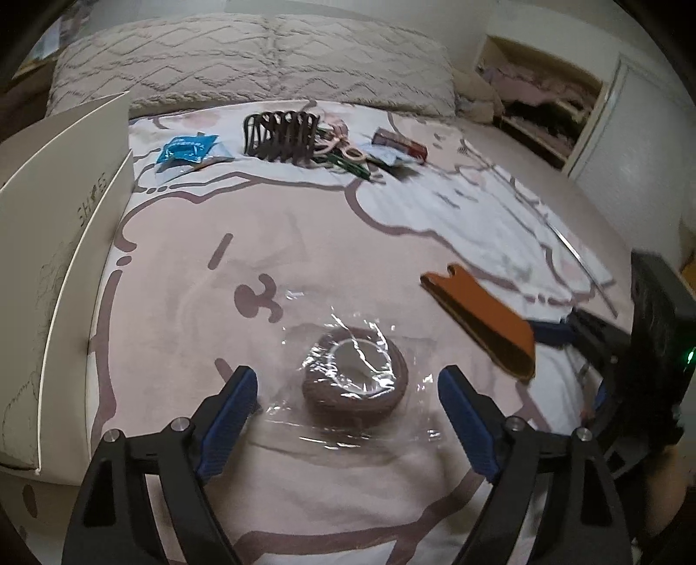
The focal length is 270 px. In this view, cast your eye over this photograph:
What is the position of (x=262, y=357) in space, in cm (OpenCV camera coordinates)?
(-4.4, 3.1, 13.6)

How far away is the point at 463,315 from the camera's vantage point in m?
0.171

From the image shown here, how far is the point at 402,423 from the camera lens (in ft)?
0.411

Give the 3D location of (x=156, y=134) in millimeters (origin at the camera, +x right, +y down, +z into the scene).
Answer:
(-292, -255, 278)

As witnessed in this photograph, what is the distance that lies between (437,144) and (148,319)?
579mm

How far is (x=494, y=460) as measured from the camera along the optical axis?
0.059 metres

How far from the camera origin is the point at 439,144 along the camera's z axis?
1.575 ft

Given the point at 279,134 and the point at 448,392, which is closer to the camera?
the point at 448,392

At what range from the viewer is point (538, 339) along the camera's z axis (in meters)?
0.178

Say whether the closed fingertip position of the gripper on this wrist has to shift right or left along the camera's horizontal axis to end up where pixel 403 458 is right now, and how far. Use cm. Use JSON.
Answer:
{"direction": "right", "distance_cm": 2.9}

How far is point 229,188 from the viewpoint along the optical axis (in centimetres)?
22.9

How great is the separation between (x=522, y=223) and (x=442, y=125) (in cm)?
34.9

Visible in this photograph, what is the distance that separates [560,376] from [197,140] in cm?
44.8

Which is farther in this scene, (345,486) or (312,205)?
(312,205)

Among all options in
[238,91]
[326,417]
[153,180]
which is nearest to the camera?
[326,417]

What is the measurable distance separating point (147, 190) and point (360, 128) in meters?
0.354

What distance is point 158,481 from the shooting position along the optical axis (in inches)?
3.10

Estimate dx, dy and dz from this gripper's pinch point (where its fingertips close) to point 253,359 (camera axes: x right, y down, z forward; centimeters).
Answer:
(-4.8, -0.3, 0.3)

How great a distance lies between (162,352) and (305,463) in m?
0.095

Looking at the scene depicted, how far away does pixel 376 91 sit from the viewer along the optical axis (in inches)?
23.95

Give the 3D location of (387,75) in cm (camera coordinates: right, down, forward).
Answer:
(12.9, -68.7, 60.4)

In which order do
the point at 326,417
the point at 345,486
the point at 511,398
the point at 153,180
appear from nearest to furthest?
the point at 345,486, the point at 326,417, the point at 511,398, the point at 153,180

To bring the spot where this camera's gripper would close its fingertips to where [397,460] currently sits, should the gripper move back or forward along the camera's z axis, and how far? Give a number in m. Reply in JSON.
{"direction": "back", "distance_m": 0.018}

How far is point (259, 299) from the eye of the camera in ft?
0.519

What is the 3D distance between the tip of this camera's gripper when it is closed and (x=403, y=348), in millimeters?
43

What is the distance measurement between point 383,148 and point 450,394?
1.094ft

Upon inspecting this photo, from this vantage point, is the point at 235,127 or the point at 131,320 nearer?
the point at 131,320
